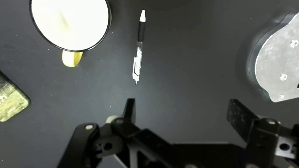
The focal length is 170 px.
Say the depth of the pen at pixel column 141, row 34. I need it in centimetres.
31.4 cm
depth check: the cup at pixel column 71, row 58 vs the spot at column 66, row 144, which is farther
the spot at column 66, row 144
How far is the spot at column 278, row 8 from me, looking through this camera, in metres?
0.338 m
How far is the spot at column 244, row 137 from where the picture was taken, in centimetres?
13.1 cm
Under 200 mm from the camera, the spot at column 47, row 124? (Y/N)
N
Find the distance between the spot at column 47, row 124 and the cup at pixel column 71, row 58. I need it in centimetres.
19.6 cm
